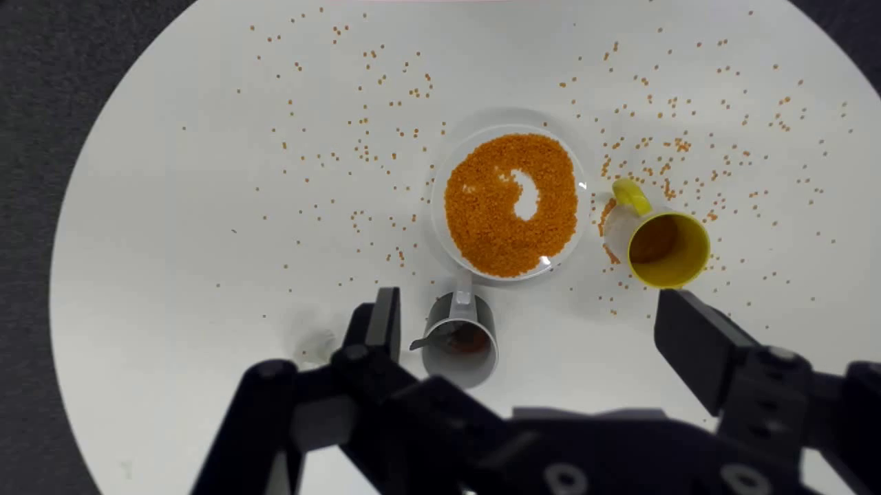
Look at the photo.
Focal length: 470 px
What's the distance to the black mug from the camera position? (Unit: inches) It's roughly 22 in from the lens.
Is the plate more than 10 in in width? Return a boolean. False
How far is the plate from me, looking through this camera? (Unit: inches) About 22 in.
From the table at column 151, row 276, how far is the black mug at column 468, row 371? (Unit: inches) Best guess: 17 in.
Distance of the table from the lens? (Unit: inches) That's 25 in.
